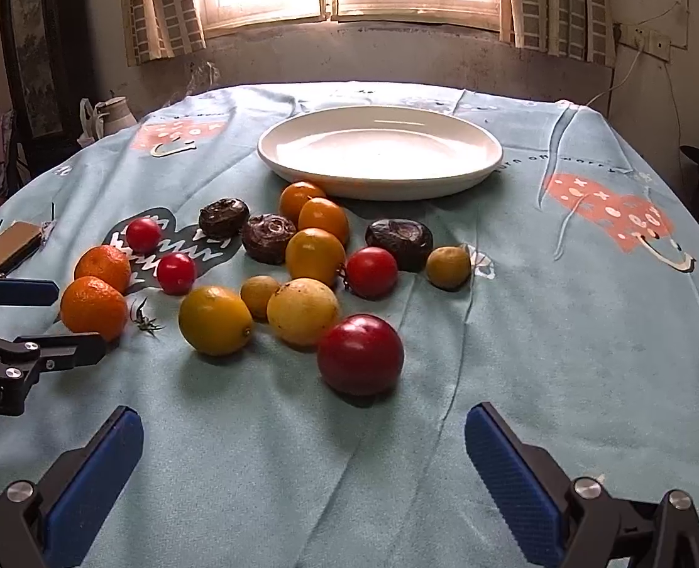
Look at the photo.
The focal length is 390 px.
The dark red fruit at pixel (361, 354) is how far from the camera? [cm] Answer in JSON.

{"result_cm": 16.8}

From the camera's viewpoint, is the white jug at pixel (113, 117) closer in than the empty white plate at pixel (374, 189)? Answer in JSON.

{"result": false}

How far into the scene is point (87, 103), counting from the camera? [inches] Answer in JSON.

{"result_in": 41.6}

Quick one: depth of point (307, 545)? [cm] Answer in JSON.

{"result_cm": 12.1}

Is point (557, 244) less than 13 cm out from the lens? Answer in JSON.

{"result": false}

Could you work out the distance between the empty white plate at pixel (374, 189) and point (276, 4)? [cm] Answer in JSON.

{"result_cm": 119.8}

